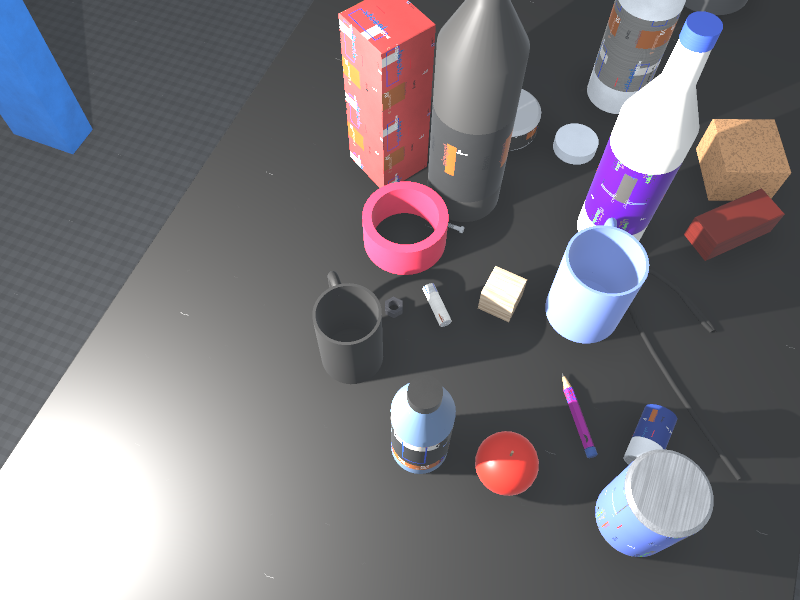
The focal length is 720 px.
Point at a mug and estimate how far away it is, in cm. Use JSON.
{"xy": [602, 271], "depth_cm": 79.6}
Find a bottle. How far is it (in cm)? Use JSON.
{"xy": [652, 135], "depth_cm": 67.2}
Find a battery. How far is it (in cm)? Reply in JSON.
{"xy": [437, 305], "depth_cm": 79.3}
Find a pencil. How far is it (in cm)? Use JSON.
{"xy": [579, 419], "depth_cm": 73.6}
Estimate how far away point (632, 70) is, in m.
0.878
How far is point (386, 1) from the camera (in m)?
0.722
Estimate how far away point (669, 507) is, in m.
0.596
